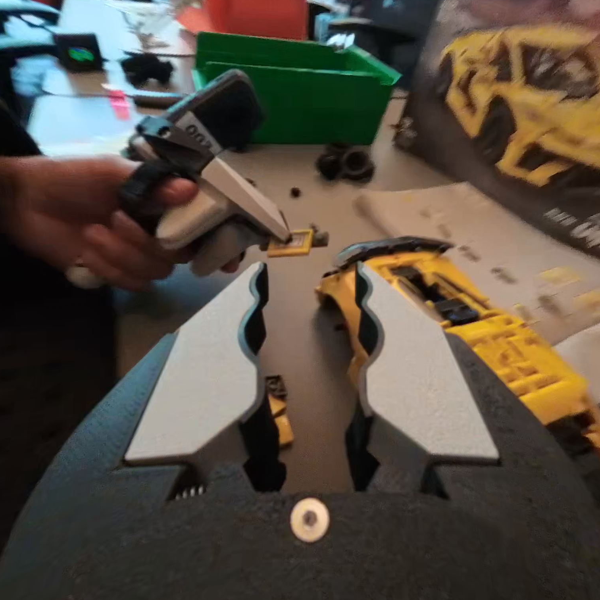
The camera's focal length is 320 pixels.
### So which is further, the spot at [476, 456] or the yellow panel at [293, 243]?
the yellow panel at [293, 243]

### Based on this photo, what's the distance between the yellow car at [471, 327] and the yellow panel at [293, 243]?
116 millimetres

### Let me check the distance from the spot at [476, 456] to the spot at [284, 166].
460 millimetres

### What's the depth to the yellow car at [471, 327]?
185 millimetres

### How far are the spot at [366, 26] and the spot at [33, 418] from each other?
990 millimetres

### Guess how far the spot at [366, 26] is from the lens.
771 millimetres

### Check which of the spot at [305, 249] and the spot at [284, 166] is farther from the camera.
the spot at [284, 166]

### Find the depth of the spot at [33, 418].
175 millimetres

